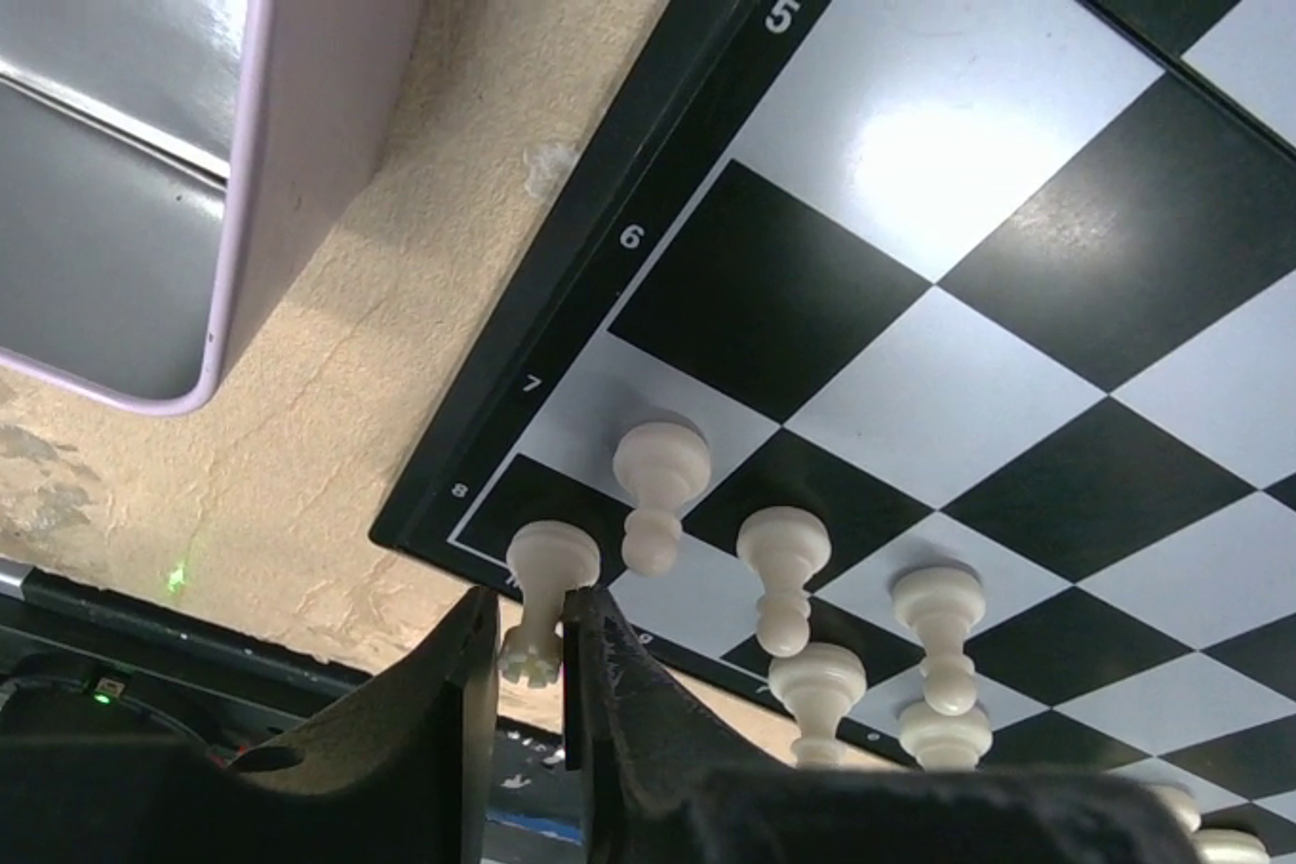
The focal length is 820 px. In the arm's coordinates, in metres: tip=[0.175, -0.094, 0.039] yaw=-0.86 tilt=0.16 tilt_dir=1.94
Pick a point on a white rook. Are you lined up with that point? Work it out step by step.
White rook: pixel (549, 560)
Going straight down, the gripper lands at: (544, 602)
Error right in the image ≈ 0.000 m
Error up in the image ≈ 0.006 m
Image right, in the arm's axes = (cos(yaw), sin(yaw)) = (cos(-0.86), sin(-0.86)) = (0.652, -0.758)
Image up, in the arm's axes = (-sin(yaw), cos(yaw)) = (0.758, 0.652)
Move = error right · image right + error up · image up = 0.000 · (0.652, -0.758) + 0.006 · (0.758, 0.652) = (0.005, 0.004) m
New position = tip + move = (0.175, -0.094) + (0.005, 0.004) = (0.180, -0.090) m
Distance to move = √(0.005² + 0.004²) = 0.006 m
Lined up (within 0.02 m)? 0.006 < 0.02, so yes
